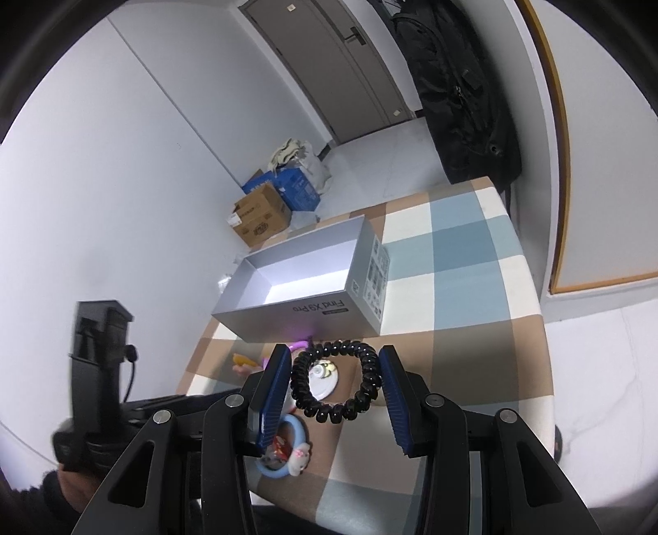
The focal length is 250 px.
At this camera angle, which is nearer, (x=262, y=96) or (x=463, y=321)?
(x=463, y=321)

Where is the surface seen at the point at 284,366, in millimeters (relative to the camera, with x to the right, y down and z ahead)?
(-21, 33, 97)

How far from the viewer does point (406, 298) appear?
228 millimetres

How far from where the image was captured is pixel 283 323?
0.24m

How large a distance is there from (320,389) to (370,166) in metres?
1.71

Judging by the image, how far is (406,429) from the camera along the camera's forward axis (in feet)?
0.21

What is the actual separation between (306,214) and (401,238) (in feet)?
3.73

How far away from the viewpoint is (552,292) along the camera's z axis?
396 mm

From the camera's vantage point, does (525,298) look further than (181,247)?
No

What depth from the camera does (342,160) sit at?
1995mm

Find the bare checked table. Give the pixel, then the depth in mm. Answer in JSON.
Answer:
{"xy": [452, 254], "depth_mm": 230}

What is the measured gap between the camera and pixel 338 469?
0.15 m

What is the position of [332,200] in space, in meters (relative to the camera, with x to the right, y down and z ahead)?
(-0.023, -0.534, 1.524)

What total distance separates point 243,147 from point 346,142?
1.36 metres

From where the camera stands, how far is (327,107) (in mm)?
2102

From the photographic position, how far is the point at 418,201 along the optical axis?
1.049 feet

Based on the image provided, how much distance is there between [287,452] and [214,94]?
190.4 centimetres
